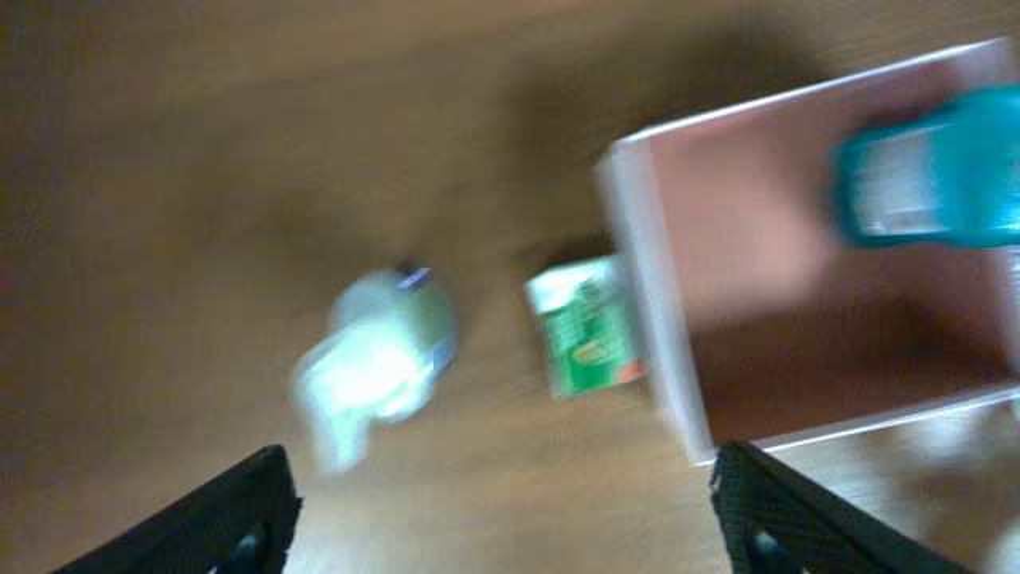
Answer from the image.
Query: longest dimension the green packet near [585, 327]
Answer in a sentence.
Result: It measures roughly 0.091 m.
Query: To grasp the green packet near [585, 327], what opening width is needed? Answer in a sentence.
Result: I'd say 0.058 m.
